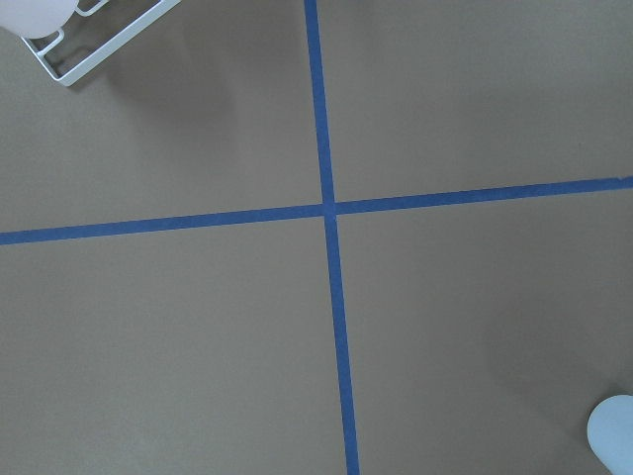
distance from the spot at (348, 104) to the spot at (319, 356) (m): 0.205
distance from the spot at (111, 31) to the spot at (500, 18) (m): 0.316
distance from the spot at (84, 183) to the spot at (564, 242) (m): 0.391
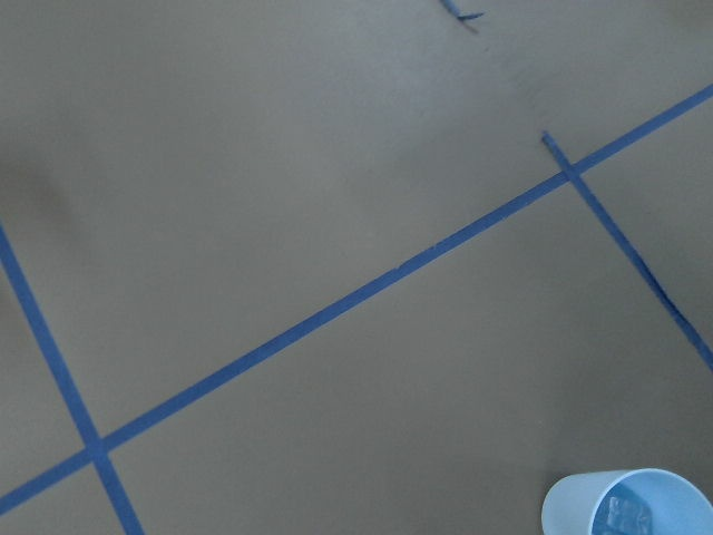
distance from the spot at (549, 263) to the spot at (69, 41) (m): 0.417
distance from the spot at (96, 361) to the spot at (282, 515) (m): 0.161
distance from the spot at (680, 200) to the spot at (33, 504) (m): 0.519
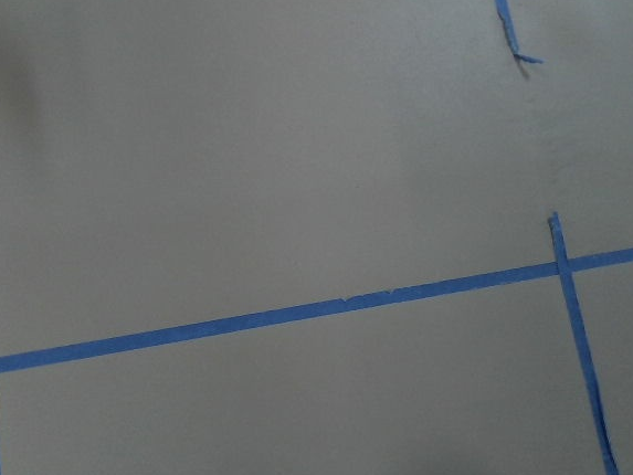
distance from the spot at (29, 243) to the spot at (14, 235) (m): 0.010
distance from the spot at (285, 354) to the spot at (101, 371) (m): 0.119
distance from the spot at (513, 468) to the spot at (573, 346) (m): 0.097
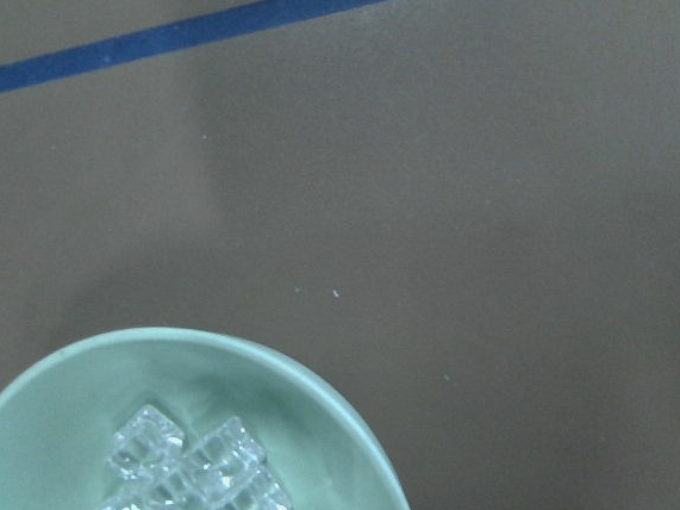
distance from the spot at (453, 489) to the spot at (236, 230) (m): 0.117
distance from the spot at (525, 111) to the spot at (0, 86) (m): 0.191
distance from the spot at (460, 167) to the spot at (575, 348) (m): 0.072
